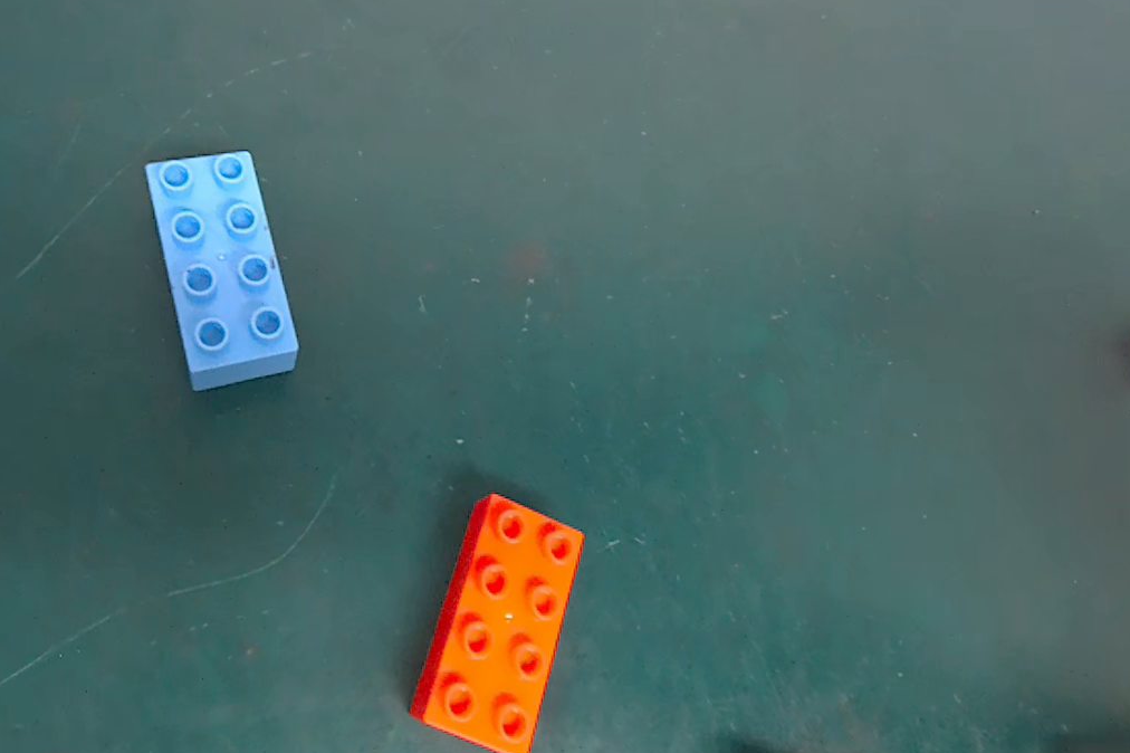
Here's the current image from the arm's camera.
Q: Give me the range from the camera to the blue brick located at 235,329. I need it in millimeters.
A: 219 millimeters
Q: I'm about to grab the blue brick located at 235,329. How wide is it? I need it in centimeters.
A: 3.0 centimeters
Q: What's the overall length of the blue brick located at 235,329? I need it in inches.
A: 2.6 inches
